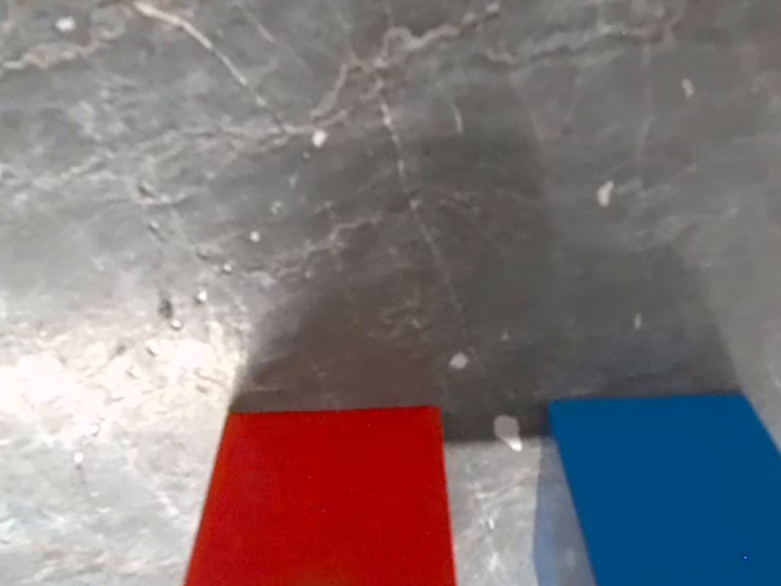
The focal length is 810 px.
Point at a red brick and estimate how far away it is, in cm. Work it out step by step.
Position in the image: (319, 520)
Edges: (199, 527), (449, 509)
Size in pixels = sqrt((449 - 199)**2 + (527 - 509)**2) = 251 px
True size ~ 3.2 cm
Depth = focal length * true size / size in pixels = 810 * 3.2 / 251 = 10.3 cm
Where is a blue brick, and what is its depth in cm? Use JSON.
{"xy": [703, 506], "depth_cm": 10.7}
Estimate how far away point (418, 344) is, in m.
0.114
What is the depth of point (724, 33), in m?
0.097
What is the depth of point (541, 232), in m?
0.108
